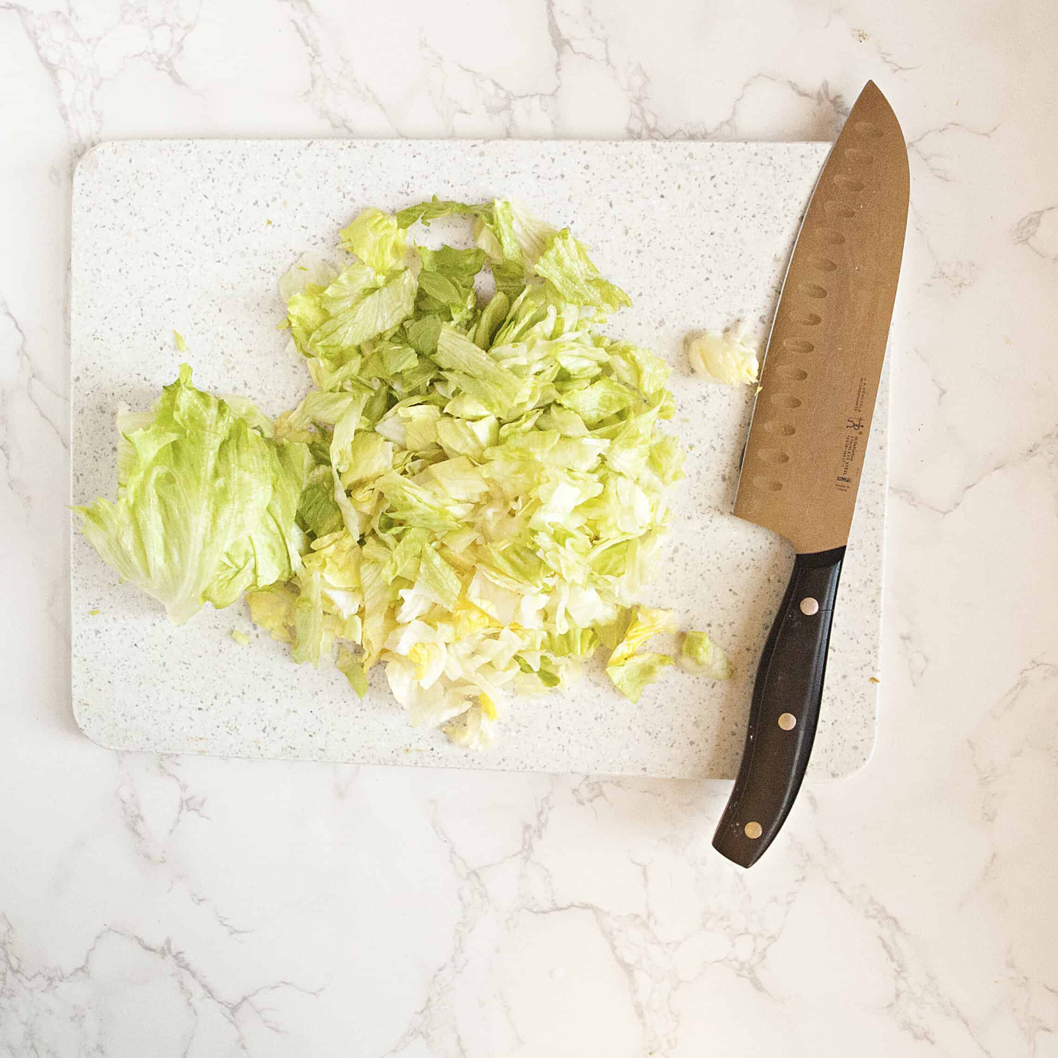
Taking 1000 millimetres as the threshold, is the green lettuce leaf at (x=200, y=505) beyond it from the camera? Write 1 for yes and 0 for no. 0
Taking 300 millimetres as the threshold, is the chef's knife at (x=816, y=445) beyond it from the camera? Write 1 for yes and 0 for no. 1
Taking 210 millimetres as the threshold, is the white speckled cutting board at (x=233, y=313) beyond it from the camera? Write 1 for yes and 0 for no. 1
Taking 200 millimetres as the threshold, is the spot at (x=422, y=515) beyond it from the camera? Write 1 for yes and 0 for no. 1
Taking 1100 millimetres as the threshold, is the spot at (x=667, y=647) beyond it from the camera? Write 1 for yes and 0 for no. 0
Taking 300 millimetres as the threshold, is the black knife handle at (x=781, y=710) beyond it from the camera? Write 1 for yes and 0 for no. 1
